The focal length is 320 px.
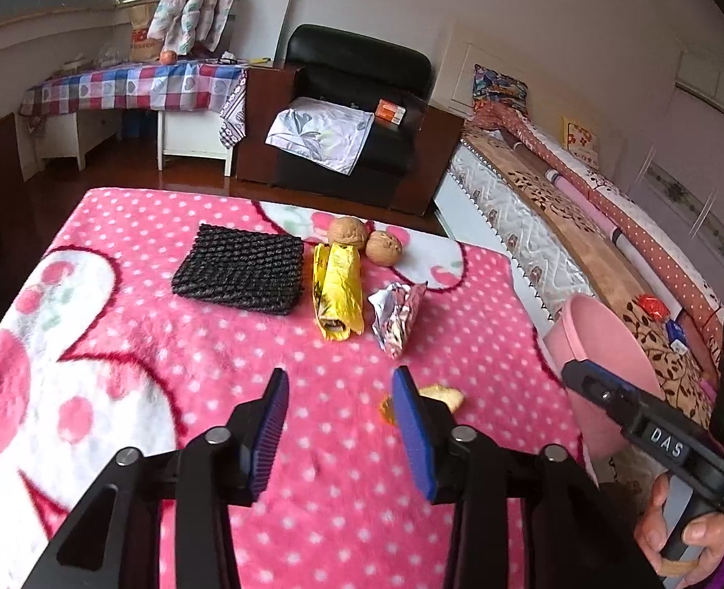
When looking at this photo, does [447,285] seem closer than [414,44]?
Yes

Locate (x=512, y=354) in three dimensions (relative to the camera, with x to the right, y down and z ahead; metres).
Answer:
(0.147, 0.057, 0.279)

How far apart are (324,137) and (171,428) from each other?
1210 mm

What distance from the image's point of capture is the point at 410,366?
0.24 m

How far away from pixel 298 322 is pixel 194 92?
1282 millimetres

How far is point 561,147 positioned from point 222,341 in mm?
1428

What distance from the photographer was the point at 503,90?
1.43 meters

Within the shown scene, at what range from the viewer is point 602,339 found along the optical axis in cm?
37.8

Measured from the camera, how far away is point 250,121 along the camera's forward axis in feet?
3.56

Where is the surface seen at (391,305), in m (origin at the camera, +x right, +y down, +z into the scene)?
(0.023, 0.009, 0.246)

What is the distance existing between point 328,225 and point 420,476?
0.27 meters

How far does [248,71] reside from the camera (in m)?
0.94

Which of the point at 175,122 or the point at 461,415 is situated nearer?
the point at 461,415

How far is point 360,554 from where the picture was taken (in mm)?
129

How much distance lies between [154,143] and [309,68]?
0.99 metres

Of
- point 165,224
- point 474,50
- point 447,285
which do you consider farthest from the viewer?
point 474,50

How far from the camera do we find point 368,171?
129.6 centimetres

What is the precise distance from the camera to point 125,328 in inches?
6.90

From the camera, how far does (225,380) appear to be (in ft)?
0.59

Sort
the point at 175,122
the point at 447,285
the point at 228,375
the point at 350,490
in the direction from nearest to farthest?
the point at 350,490
the point at 228,375
the point at 447,285
the point at 175,122

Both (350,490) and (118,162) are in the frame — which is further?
(118,162)

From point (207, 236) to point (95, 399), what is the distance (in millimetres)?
158

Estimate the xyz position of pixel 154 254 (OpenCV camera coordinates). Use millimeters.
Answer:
(-179, -35, 230)
